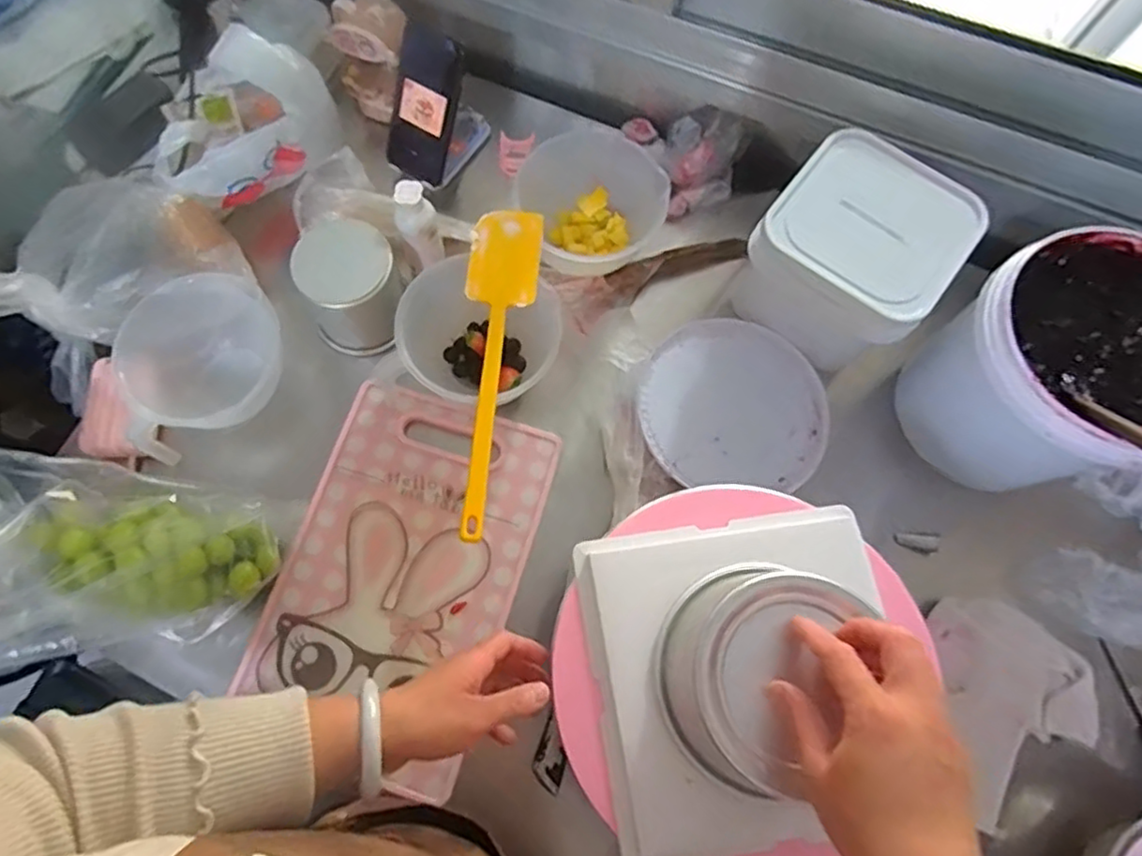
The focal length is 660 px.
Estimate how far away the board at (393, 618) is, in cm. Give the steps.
Edge pixels: (508, 419), (388, 792)
Physical size ≈ 37.8 cm
Apparent size = √((508 - 388)² + (792 - 419)²) = 392 px
Distance from the camera = focal length · physical size / apparent size = 660 · 37.8 / 392 = 63.6 cm
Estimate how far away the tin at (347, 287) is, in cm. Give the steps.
Edge pixels: (347, 218), (347, 354)
Physical size ≈ 14.4 cm
Apparent size = 354 - 218 = 136 px
Distance from the camera = focal length · physical size / apparent size = 660 · 14.4 / 136 = 69.9 cm
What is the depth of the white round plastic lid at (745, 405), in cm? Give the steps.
Edge pixels: (635, 407), (829, 407)
Physical size ≈ 20.6 cm
Apparent size = 829 - 635 = 194 px
Distance from the camera = focal length · physical size / apparent size = 660 · 20.6 / 194 = 70.1 cm
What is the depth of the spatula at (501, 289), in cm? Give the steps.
Edge pixels: (510, 210), (468, 541)
Physical size ≈ 30.9 cm
Apparent size = √((510 - 468)² + (541 - 210)²) = 334 px
Distance from the camera = focal length · physical size / apparent size = 660 · 30.9 / 334 = 61.1 cm
